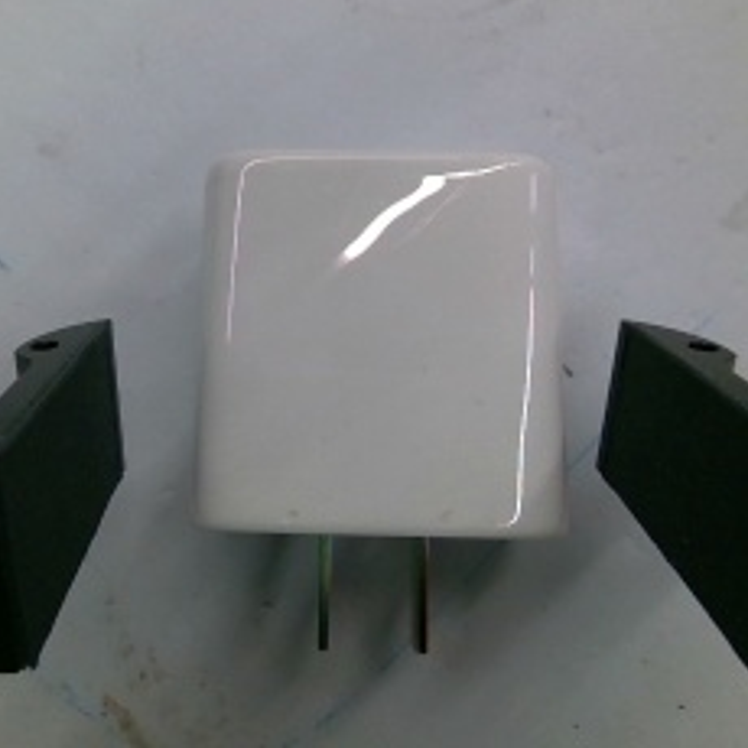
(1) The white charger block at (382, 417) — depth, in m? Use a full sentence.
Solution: Looking through the camera, the white charger block at (382, 417) is about 0.085 m away.
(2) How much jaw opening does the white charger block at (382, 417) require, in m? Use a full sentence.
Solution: The estimated width of the white charger block at (382, 417) is 0.043 m.
